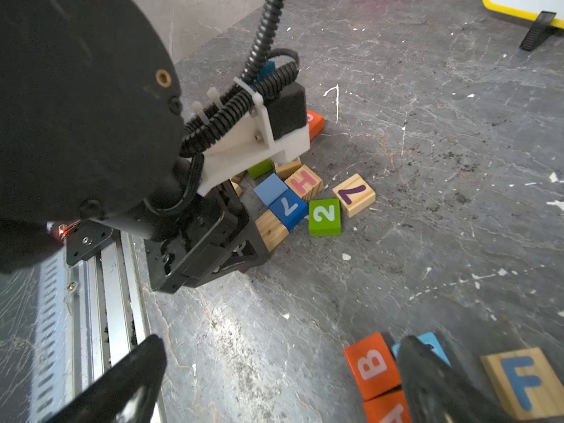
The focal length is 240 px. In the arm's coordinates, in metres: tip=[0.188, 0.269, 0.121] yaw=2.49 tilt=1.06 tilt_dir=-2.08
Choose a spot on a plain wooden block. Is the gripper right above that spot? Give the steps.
Plain wooden block: at (356, 195)
Going straight down, the gripper lands at: (323, 361)
Gap right in the picture: about 0.043 m
Gap up in the picture: about 0.125 m
Picture right, in the arm's axes = (cos(yaw), sin(yaw)) = (cos(2.49), sin(2.49)) = (-0.795, 0.606)
Picture up, in the arm's axes = (-sin(yaw), cos(yaw)) = (-0.606, -0.795)
Move = gap right * picture right + gap up * picture up = 0.043 * (-0.795, 0.606) + 0.125 * (-0.606, -0.795) = (-0.110, -0.073) m
Target = tip + move = (0.188, 0.269) + (-0.110, -0.073) = (0.078, 0.196) m
Distance to move = sqrt((-0.110)^2 + (-0.073)^2) = 0.132 m
Lined up (within 0.02 m)? 0.132 >= 0.02, so no
